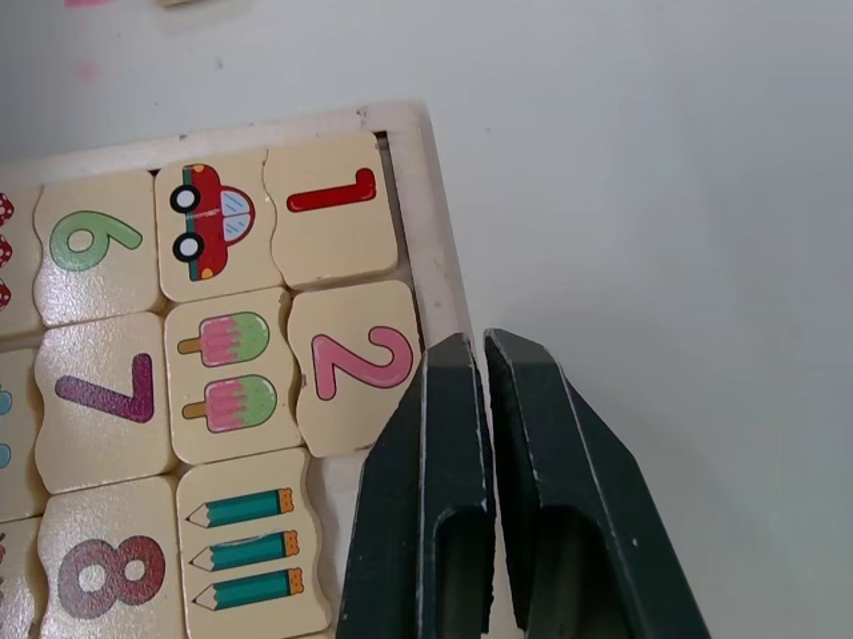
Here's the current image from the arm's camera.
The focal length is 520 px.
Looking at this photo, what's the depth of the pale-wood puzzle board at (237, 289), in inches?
4.5 in
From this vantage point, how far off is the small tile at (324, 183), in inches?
4.7 in
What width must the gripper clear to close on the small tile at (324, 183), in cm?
2.5 cm
